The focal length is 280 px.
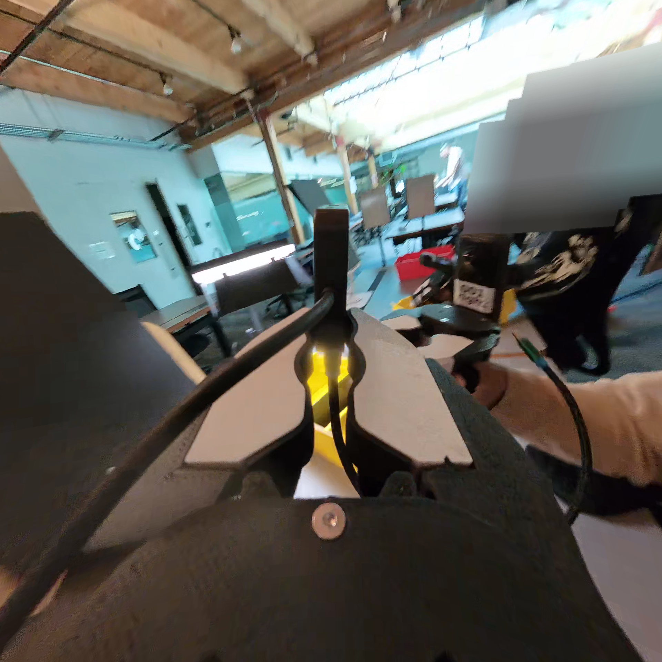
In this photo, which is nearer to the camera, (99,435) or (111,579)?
(111,579)

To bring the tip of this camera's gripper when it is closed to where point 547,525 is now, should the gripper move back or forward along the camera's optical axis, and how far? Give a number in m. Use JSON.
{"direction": "back", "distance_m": 0.091}

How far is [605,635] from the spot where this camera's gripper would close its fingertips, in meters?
0.124

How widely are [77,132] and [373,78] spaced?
14.970ft

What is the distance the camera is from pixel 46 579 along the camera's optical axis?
49 mm

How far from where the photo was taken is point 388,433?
7.0cm

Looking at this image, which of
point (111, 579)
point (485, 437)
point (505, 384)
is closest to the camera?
point (111, 579)

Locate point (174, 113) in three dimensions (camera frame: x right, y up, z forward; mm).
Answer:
(-2681, 3742, 4773)

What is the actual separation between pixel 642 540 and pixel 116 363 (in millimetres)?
742

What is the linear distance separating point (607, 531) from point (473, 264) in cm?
38.7

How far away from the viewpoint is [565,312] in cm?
94.4

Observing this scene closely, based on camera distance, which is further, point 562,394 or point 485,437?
point 562,394

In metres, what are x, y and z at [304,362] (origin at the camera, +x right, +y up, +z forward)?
(-0.009, -0.011, 0.099)

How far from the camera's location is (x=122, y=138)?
4204 millimetres

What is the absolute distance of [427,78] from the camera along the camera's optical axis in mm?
4890

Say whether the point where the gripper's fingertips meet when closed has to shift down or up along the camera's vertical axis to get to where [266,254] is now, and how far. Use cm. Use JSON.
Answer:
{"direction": "up", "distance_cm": 14.8}

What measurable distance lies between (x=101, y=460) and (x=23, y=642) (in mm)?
441

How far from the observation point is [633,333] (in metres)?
1.760

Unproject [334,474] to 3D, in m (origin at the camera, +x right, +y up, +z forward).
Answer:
(0.006, -0.271, 0.523)

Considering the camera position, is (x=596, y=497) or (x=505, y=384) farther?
(x=596, y=497)

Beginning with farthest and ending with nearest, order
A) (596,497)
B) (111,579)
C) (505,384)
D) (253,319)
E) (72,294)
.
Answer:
(253,319)
(72,294)
(596,497)
(505,384)
(111,579)

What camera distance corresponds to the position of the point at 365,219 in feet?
8.337

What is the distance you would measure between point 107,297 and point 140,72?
17.430ft

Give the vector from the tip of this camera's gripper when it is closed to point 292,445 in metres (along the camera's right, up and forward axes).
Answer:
(-0.009, -0.038, -0.075)

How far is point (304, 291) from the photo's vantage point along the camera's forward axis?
4.600m

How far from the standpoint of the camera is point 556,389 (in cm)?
32.4

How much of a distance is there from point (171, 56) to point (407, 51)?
315.2 cm
